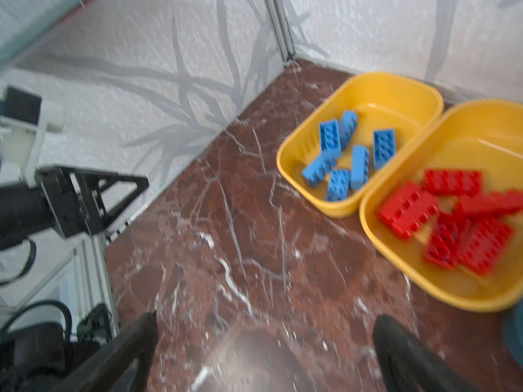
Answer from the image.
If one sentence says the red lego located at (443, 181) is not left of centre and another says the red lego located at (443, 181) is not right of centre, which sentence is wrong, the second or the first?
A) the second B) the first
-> A
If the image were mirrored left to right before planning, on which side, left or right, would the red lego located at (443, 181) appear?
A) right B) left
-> B
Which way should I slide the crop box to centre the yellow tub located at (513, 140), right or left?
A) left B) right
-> B
